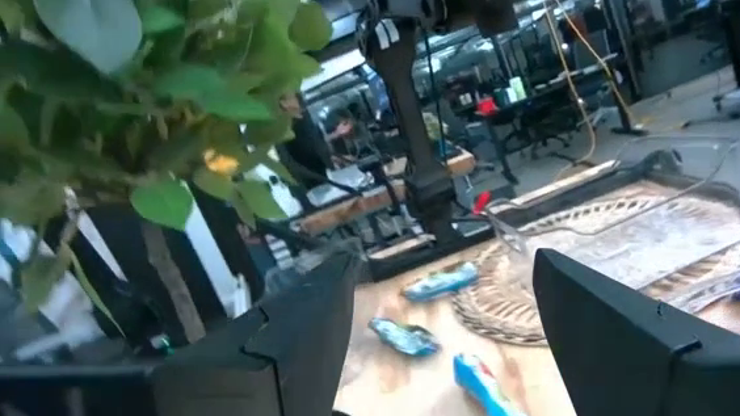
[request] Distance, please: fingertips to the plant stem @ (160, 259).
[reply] Close to 163 millimeters.
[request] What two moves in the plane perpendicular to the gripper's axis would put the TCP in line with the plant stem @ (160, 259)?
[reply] Go 132 millimeters left and 44 millimeters down.
